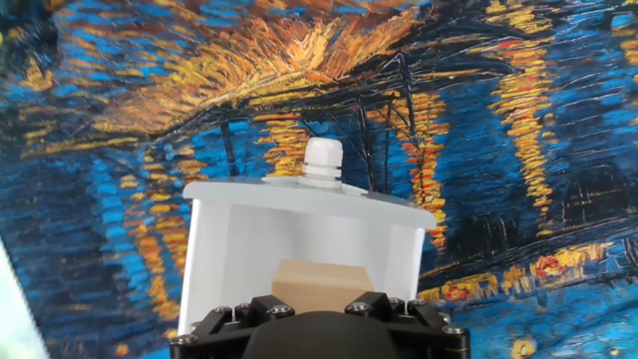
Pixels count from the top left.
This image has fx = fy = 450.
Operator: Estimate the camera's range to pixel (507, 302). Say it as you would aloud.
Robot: Fifty centimetres.
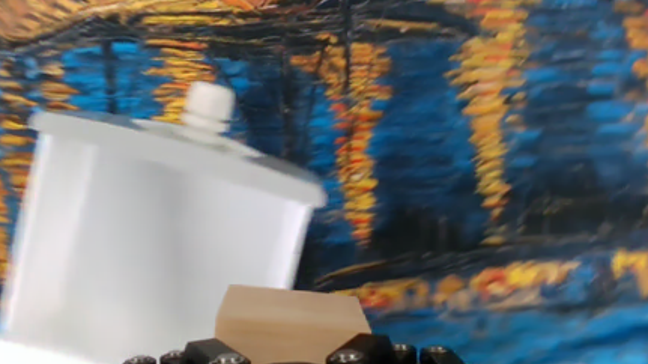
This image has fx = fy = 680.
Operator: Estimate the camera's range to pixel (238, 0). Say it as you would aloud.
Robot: Fifty-six centimetres.
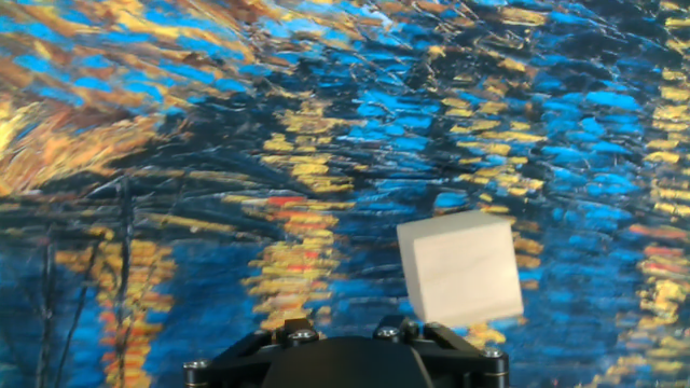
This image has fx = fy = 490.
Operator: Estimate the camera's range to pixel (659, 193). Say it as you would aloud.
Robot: Thirty-seven centimetres.
